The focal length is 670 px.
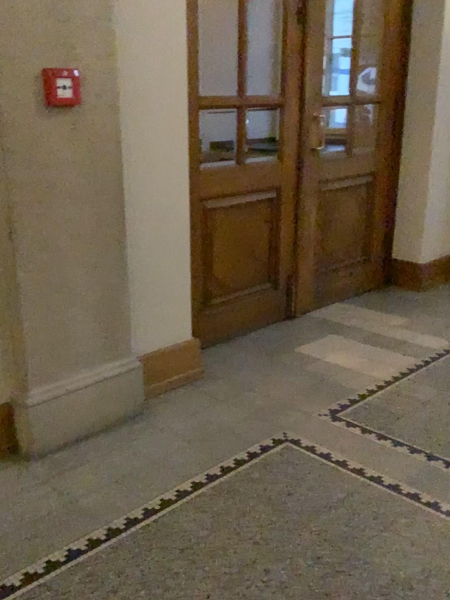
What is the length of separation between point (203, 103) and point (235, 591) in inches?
99.8

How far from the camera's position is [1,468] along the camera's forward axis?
269 centimetres

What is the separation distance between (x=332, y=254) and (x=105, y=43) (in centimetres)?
261

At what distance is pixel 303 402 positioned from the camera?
3.30 m

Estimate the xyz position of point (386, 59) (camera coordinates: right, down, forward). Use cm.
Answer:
(115, -172, 479)

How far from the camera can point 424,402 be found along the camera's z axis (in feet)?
10.9

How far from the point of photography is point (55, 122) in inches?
101

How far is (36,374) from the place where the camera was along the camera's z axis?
2.75 meters

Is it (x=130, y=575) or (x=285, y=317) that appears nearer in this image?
(x=130, y=575)

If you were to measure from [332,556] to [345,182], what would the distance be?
308 cm

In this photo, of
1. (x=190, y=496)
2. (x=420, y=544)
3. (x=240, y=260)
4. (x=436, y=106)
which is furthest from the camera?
(x=436, y=106)

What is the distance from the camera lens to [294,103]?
4.11 meters

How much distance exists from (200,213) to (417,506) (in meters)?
1.98

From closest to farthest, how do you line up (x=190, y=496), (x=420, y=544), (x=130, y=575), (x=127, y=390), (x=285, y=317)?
(x=130, y=575) < (x=420, y=544) < (x=190, y=496) < (x=127, y=390) < (x=285, y=317)

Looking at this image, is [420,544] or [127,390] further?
[127,390]

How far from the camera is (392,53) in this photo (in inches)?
190

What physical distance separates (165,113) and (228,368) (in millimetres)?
1421

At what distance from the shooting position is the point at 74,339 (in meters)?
2.86

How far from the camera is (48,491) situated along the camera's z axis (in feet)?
8.35

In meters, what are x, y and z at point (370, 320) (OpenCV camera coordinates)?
(0.97, 0.14, 4.46)

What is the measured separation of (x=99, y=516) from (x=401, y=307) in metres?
2.98

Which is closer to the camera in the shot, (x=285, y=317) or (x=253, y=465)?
(x=253, y=465)

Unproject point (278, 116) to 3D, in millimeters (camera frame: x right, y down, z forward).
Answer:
(327, -1118, 4063)
